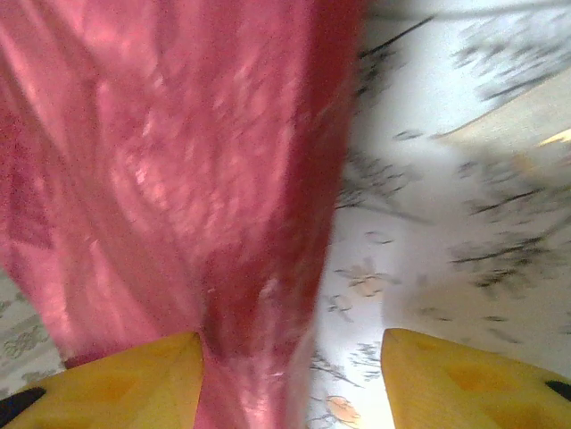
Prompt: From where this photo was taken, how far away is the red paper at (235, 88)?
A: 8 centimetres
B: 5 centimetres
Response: A: 8 centimetres

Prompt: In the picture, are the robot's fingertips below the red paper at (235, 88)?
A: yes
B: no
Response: A: yes

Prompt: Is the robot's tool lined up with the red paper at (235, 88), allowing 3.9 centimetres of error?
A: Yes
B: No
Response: B: No

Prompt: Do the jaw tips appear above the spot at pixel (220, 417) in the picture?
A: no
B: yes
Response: B: yes

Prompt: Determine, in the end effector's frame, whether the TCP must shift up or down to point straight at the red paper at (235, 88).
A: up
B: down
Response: A: up

